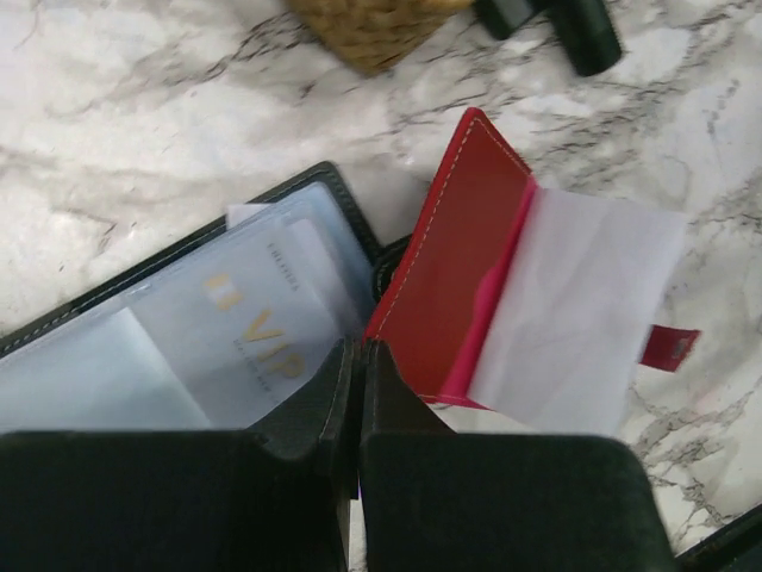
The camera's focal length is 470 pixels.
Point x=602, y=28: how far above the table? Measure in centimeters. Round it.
2
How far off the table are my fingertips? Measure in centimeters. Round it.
4
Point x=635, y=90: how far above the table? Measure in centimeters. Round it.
0
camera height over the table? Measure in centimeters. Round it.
18
